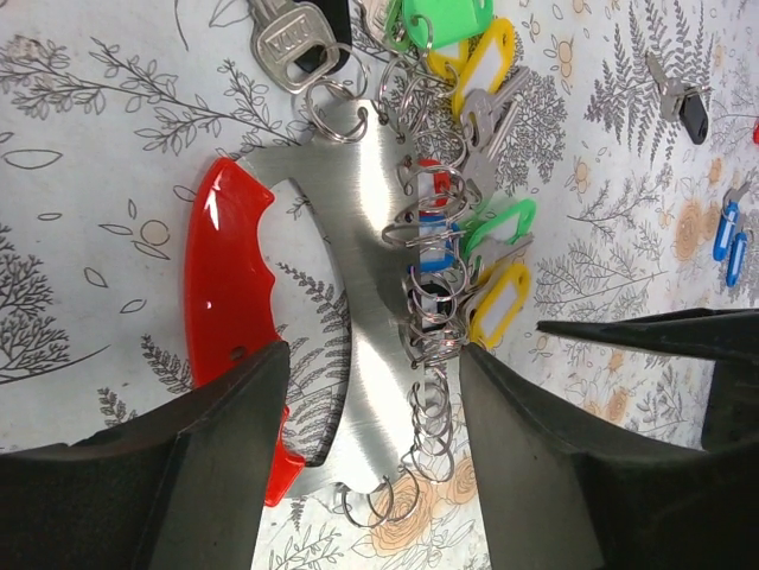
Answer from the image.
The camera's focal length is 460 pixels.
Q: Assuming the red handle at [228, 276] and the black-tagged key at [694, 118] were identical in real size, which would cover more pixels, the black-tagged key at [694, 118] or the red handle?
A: the red handle
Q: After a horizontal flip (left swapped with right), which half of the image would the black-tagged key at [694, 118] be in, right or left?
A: left
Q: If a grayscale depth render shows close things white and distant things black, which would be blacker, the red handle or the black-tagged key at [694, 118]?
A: the black-tagged key
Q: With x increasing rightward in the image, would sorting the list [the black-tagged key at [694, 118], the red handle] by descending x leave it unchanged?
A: yes
